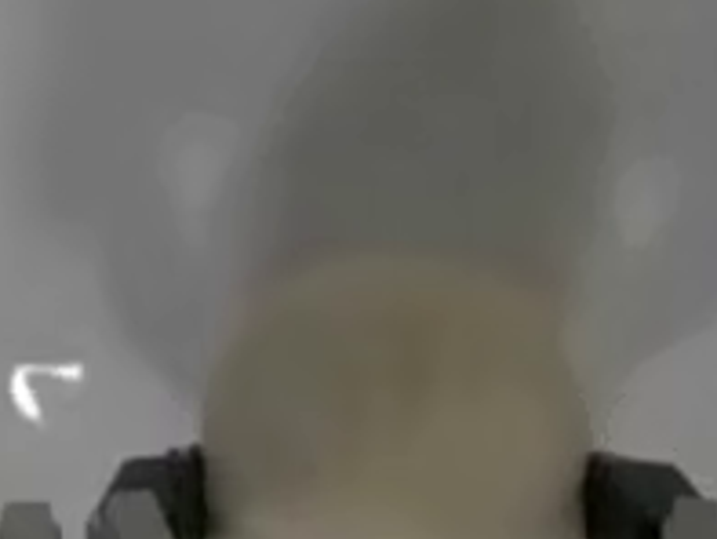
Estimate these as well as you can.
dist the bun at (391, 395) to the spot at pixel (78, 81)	8.8 cm
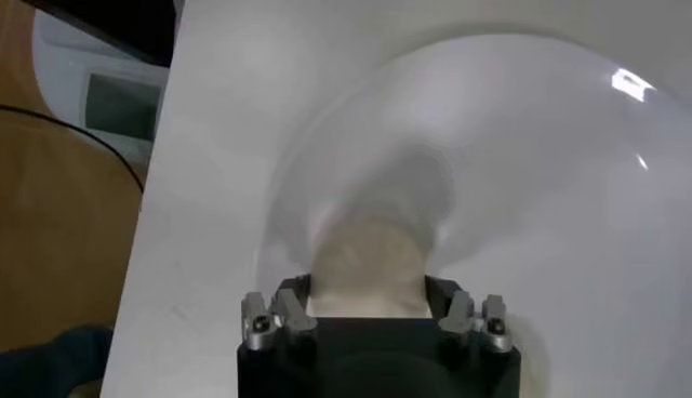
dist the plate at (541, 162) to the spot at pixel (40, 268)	141.6 cm
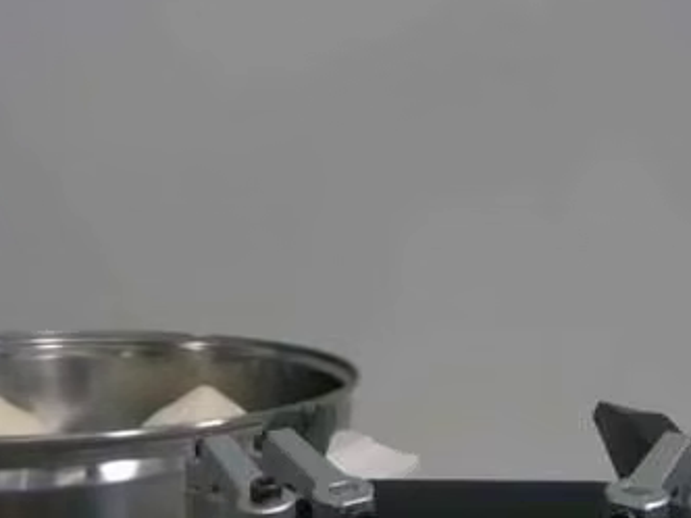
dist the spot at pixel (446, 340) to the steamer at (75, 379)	31.2 cm
